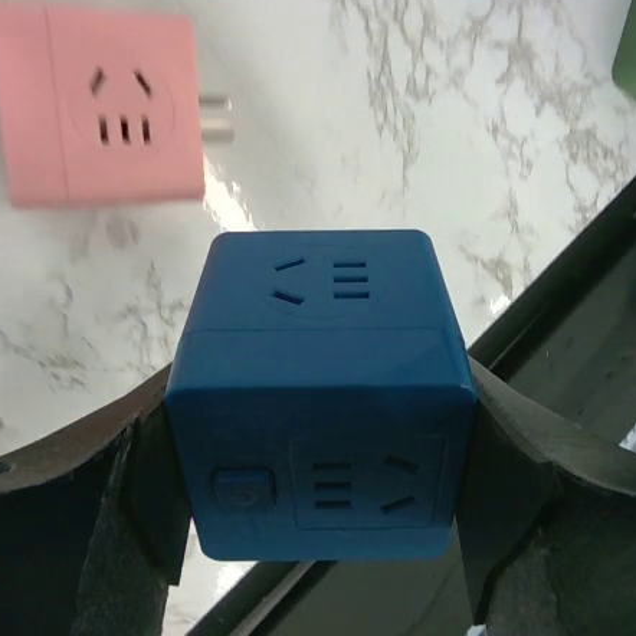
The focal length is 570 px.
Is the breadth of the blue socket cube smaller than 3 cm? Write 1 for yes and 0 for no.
0

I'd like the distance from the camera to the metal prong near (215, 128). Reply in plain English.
The range from the camera to the metal prong near (215, 128) is 23.5 cm.

